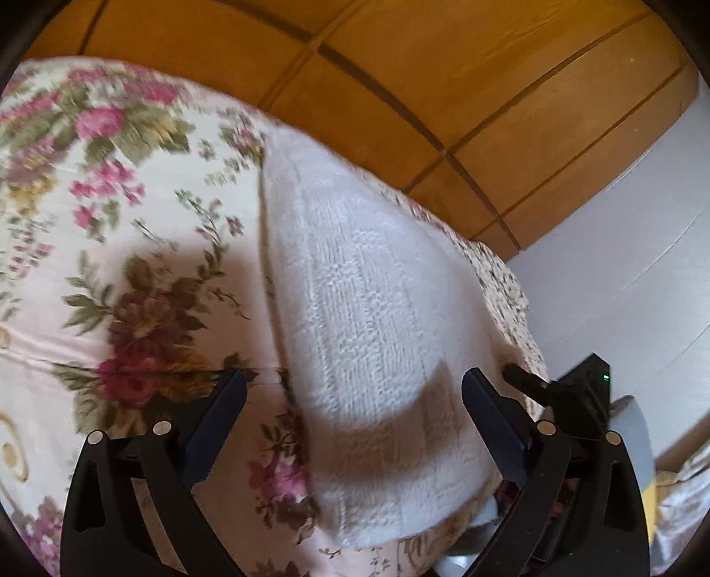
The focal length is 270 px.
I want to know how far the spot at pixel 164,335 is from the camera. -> about 0.105 m
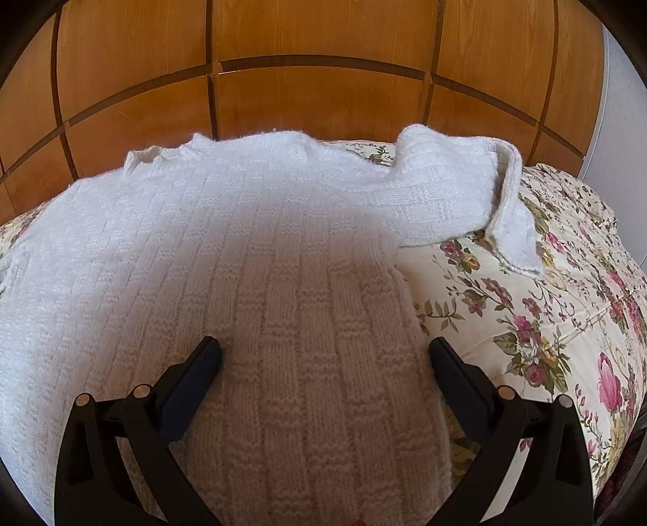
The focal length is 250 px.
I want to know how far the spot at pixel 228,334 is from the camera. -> about 0.105 m
